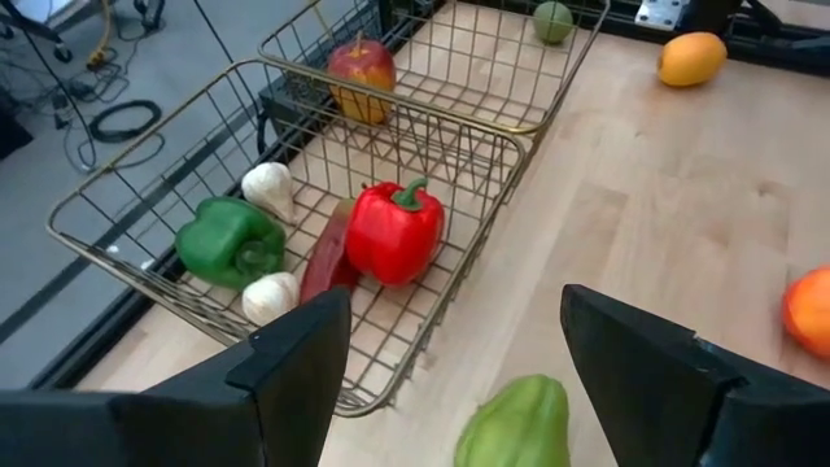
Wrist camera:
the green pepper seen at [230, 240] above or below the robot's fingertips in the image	above
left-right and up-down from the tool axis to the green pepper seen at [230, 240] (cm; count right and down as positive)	[-16, 6]
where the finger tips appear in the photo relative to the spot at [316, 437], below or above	above
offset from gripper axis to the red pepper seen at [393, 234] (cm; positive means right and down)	[-3, 5]
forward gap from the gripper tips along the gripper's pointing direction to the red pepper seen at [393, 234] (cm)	21
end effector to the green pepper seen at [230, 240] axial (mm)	215
